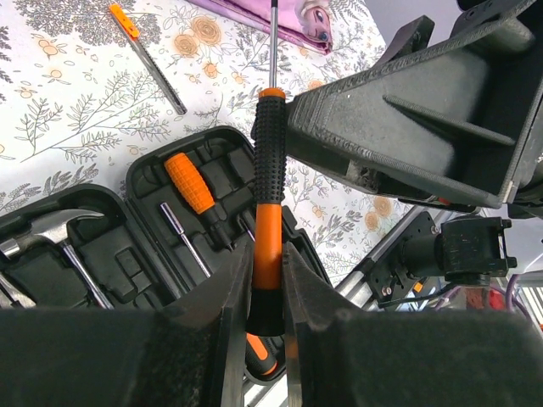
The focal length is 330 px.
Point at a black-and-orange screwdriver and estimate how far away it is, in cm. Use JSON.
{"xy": [265, 322], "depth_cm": 11.8}
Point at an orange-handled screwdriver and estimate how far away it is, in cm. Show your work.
Location: (187, 180)
Endpoints: (172, 156), (230, 244)
Apparent size = √((230 - 172)² + (244 - 156)²) = 105 px
Physical size ≈ 10.4 cm
Distance from the camera = focal length · physical size / apparent size = 330 · 10.4 / 105 = 32.7 cm
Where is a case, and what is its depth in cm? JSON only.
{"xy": [131, 250], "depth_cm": 28.8}
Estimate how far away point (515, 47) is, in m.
0.118
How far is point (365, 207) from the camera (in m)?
0.501
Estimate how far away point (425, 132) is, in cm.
12.0
